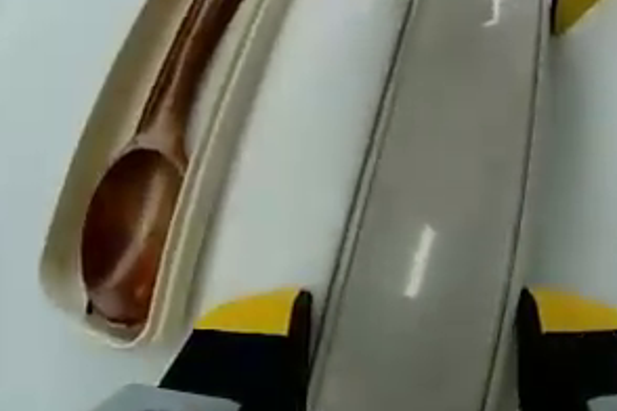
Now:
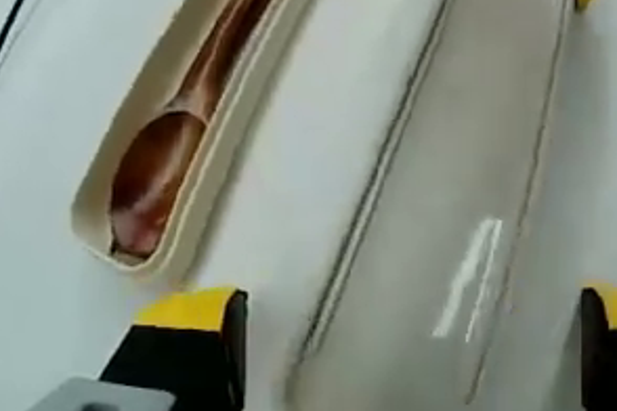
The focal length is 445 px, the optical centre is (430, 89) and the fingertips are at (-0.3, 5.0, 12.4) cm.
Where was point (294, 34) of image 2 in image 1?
[271, 47]
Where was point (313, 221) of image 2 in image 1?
[296, 268]
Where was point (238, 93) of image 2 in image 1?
[218, 118]
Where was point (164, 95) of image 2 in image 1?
[125, 128]
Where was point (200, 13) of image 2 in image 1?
[158, 25]
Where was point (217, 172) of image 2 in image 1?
[202, 213]
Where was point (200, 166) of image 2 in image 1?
[186, 206]
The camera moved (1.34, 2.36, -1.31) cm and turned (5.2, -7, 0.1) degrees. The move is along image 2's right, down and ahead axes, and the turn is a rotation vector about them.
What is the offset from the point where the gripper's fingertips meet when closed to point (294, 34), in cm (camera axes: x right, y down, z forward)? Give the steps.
Same point in image 1: (271, 47)
Lens distortion: small
Corrected for the turn = (271, 47) rotated by (-5.2, 7, -0.1) degrees = (331, 89)
Disparity in y = 89 − 34 = 55 px
Pixels from centre = 89 − 89 = 0 px
Depth = (focal length × move down − pixels from centre × move ahead) / disparity = (445 × 2.36 − 0 × (-1.31)) / 55 = (1050.2 − 0) / 55 = 1050.2 / 55 = 19.1 cm
Right of the camera ≈ -6.1 cm
Down from the camera ≈ -2.5 cm
Offset = (right, down, depth) − fingertips = (-6.1, -2.5, 19.1) − (-0.3, 5.0, 12.4) = (-5.8, -7.5, 6.7) cm
Between the fingers? no
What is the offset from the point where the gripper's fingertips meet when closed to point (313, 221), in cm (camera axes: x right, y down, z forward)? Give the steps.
Same point in image 1: (296, 268)
Lens distortion: too large to triangulate
Depth ≈ 13.8 cm
Right of the camera ≈ -3.8 cm
Down from the camera ≈ 4.3 cm
Offset = (right, down, depth) − fingertips = (-3.8, 4.3, 13.8) − (-0.3, 5.0, 12.4) = (-3.5, -0.7, 1.4) cm
Between the fingers? maybe
